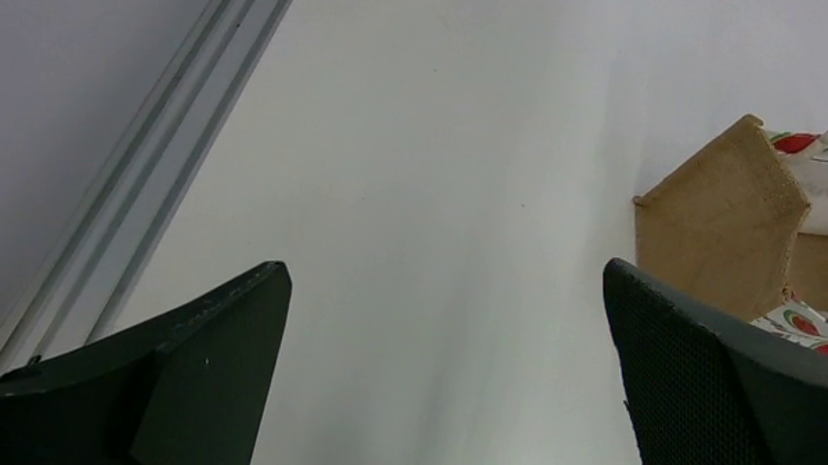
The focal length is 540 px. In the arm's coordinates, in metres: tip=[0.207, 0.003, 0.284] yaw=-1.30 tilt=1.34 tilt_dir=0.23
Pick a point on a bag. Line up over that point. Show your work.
Bag: pixel (725, 234)
Spot straight below the gripper: (388, 397)
Gap right in the image ≈ 0.223 m
Gap up in the image ≈ 0.099 m
Image right, in the arm's axes = (cos(yaw), sin(yaw)) = (cos(-1.30), sin(-1.30)) = (0.267, -0.964)
Image up, in the arm's axes = (-sin(yaw), cos(yaw)) = (0.964, 0.267)
Move = gap right × image right + gap up × image up = 0.223 × (0.267, -0.964) + 0.099 × (0.964, 0.267) = (0.155, -0.189) m
Goal = tip + move = (0.207, 0.003) + (0.155, -0.189) = (0.362, -0.186) m
Distance to move = √(0.155² + (-0.189)²) = 0.244 m
Already lined up (within 0.02 m)? 0.244 ≥ 0.02, so no
